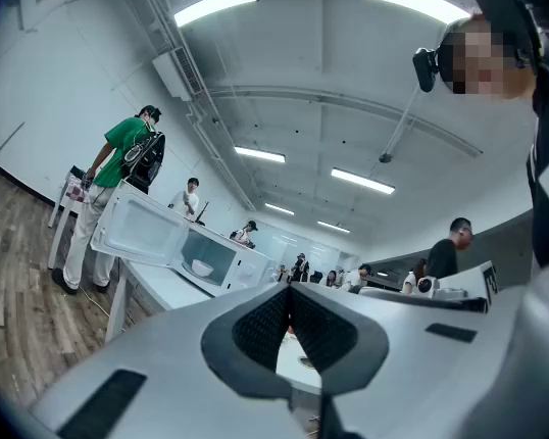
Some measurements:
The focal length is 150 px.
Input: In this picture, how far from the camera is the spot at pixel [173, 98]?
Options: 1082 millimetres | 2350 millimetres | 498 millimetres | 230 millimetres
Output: 2350 millimetres
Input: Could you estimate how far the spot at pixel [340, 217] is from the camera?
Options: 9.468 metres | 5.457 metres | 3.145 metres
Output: 5.457 metres
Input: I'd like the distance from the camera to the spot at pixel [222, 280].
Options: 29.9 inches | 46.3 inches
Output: 29.9 inches
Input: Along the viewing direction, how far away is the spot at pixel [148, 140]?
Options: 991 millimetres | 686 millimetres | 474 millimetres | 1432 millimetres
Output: 991 millimetres
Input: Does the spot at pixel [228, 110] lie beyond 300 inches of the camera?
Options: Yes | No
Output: No
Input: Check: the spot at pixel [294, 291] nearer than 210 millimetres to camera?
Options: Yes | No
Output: Yes
